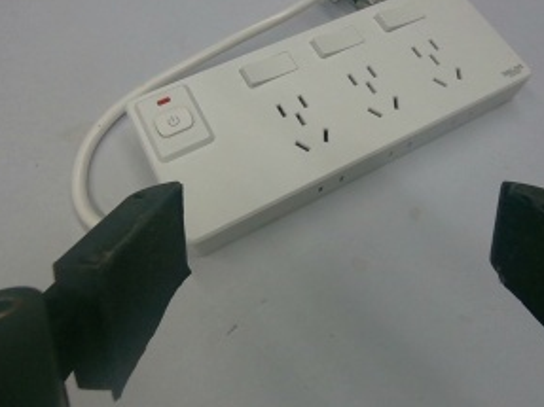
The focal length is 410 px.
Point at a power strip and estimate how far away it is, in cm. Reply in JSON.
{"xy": [294, 118], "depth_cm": 21.4}
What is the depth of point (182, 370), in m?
0.186
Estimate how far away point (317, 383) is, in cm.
18.8
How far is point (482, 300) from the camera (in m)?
0.207
